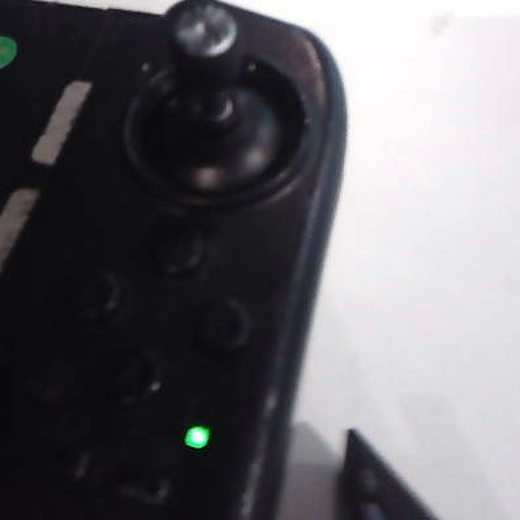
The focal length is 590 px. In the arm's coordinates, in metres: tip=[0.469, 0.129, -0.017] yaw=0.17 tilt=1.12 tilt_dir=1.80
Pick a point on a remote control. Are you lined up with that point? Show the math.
Remote control: pixel (65, 206)
Where the gripper would land, going straight down: (141, 436)
Offset right in the image: about -0.012 m
Offset up in the image: about 0.032 m
Image right, in the arm's axes = (cos(yaw), sin(yaw)) = (cos(0.17), sin(0.17)) = (0.986, 0.169)
Image up, in the arm's axes = (-sin(yaw), cos(yaw)) = (-0.169, 0.986)
Move = offset right * image right + offset up * image up = -0.012 * (0.986, 0.169) + 0.032 * (-0.169, 0.986) = (-0.017, 0.030) m
New position = tip + move = (0.469, 0.129) + (-0.017, 0.030) = (0.452, 0.159) m
Length of the move = sqrt((-0.017)^2 + 0.030^2) = 0.034 m
Lined up (within 0.02 m)? 0.034 >= 0.02, so no
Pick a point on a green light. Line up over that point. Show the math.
Green light: pixel (196, 438)
Where the gripper would land, going straight down: (141, 436)
Offset right in the image: about 0.011 m
Offset up in the image: about -0.004 m
Image right, in the arm's axes = (cos(yaw), sin(yaw)) = (cos(0.17), sin(0.17)) = (0.986, 0.169)
Image up, in the arm's axes = (-sin(yaw), cos(yaw)) = (-0.169, 0.986)
Move = offset right * image right + offset up * image up = 0.011 * (0.986, 0.169) + (-0.004) * (-0.169, 0.986) = (0.012, -0.002) m
New position = tip + move = (0.469, 0.129) + (0.012, -0.002) = (0.481, 0.127) m
Length of the move = sqrt(0.012^2 + (-0.002)^2) = 0.012 m
Lined up before the move (within 0.02 m)? 0.012 < 0.02, so yes
